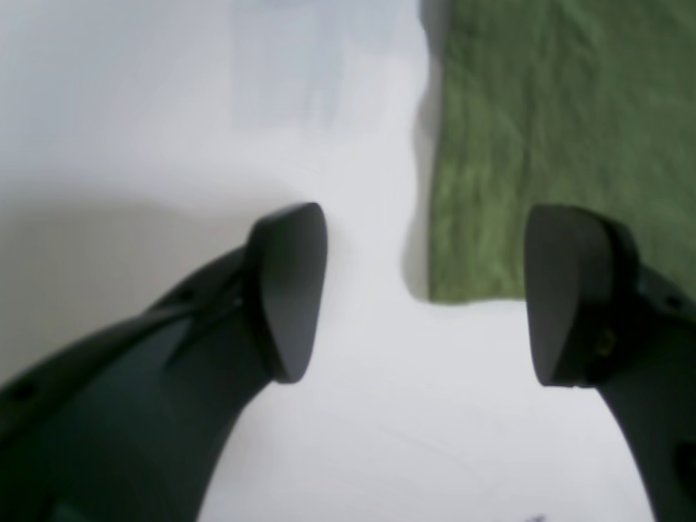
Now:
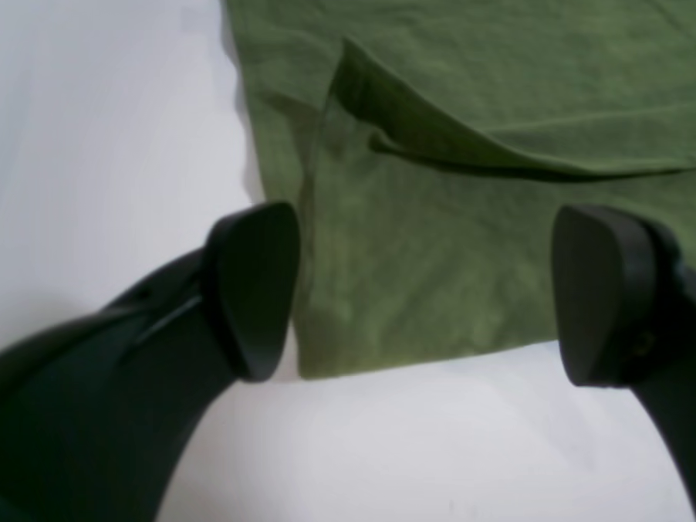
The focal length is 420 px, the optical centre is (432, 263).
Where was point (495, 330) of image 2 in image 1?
hidden
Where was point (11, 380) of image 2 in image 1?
on the gripper
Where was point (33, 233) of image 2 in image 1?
out of view
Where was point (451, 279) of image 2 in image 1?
[534, 186]
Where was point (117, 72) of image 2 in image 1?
out of view
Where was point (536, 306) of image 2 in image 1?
hidden
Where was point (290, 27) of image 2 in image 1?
out of view
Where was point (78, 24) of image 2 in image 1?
out of view
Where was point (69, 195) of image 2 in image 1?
out of view
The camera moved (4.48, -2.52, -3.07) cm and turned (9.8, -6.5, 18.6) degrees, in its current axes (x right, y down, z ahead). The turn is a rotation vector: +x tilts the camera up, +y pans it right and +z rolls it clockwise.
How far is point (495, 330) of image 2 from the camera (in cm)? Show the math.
Same point in image 1: hidden, so can't triangulate
Estimated depth: about 19.2 cm
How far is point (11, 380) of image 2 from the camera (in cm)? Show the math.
Same point in image 1: it moves with the camera, so can't triangulate
Estimated depth: about 4.9 cm
